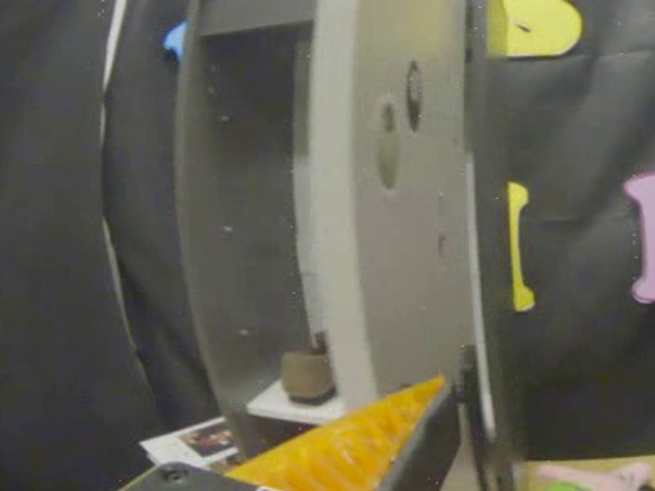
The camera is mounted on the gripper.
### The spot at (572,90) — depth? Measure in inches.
Approximately 38.6 inches

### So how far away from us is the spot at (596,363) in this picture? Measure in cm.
Approximately 101.8 centimeters

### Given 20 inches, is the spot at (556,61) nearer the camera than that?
No

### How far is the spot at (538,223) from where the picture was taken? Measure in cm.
Approximately 104.1 centimeters

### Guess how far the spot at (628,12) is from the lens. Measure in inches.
Approximately 35.3 inches

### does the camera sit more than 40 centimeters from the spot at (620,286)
Yes

